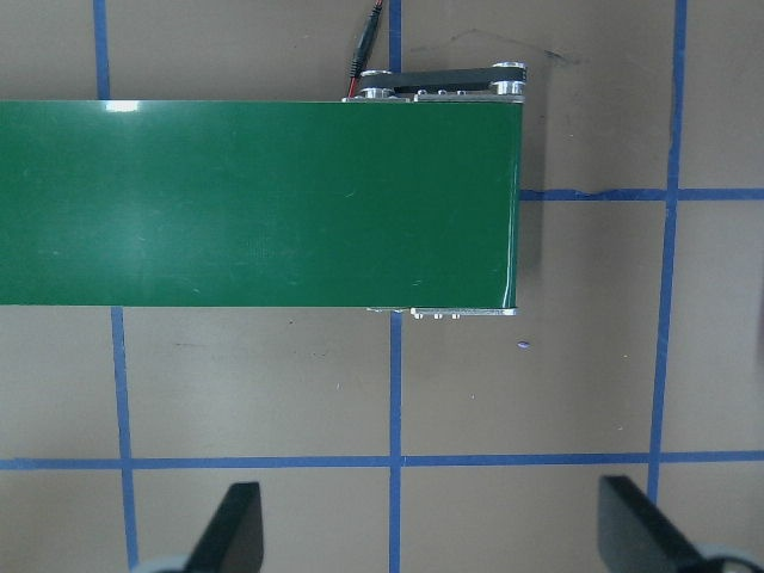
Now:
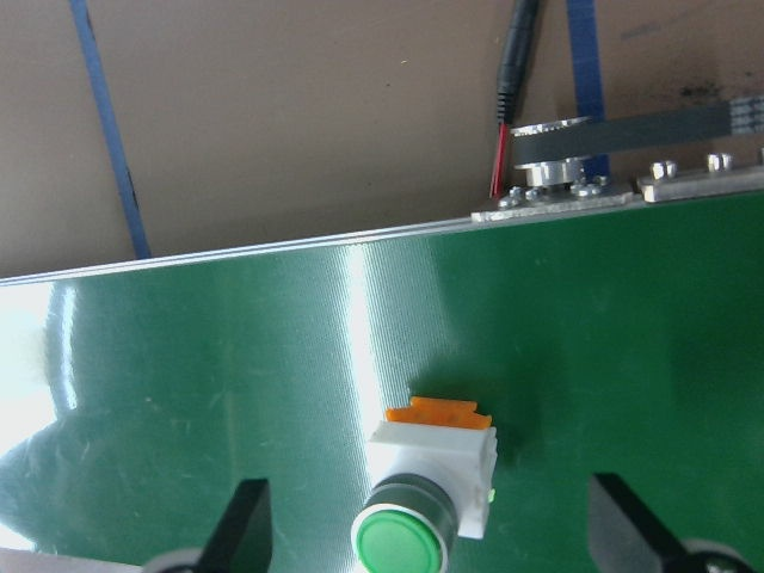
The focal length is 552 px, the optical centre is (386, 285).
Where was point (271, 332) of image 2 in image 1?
[226, 147]
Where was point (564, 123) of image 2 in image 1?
[384, 72]
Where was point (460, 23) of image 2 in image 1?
[338, 24]
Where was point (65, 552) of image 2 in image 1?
[23, 300]
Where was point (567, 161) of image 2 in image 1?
[383, 89]
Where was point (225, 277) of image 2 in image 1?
[203, 113]
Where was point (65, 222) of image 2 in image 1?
[42, 88]
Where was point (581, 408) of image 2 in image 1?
[380, 194]
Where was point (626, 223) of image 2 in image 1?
[405, 110]
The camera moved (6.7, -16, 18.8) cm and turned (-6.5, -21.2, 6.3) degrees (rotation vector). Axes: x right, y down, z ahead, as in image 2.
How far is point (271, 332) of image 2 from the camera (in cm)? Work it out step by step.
In image 1: (226, 147)
Lens distortion: small
Without the rotation = (226, 147) rotated by (6.5, 21.2, -6.3) degrees = (415, 92)
Parallax in y = 92 - 332 = -240 px
Pixels from centre = 92 - 285 = -193 px
Depth = (focal length × move down - pixels from centre × move ahead) / parallax = (552 × (-16) - (-193) × 18.8) / (-240) = (-8832 - (-3628.4)) / (-240) = -5203.6 / (-240) = 21.7 cm
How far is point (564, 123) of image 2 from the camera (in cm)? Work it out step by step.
In image 1: (384, 72)
Lens distortion: small
Without the rotation = (384, 72) rotated by (6.5, 21.2, -6.3) degrees = (572, -31)
Parallax in y = -31 - 123 = -154 px
Pixels from centre = -31 - 285 = -316 px
Depth = (focal length × move down - pixels from centre × move ahead) / parallax = (552 × (-16) - (-316) × 18.8) / (-154) = (-8832 - (-5940.8)) / (-154) = -2891.2 / (-154) = 18.8 cm
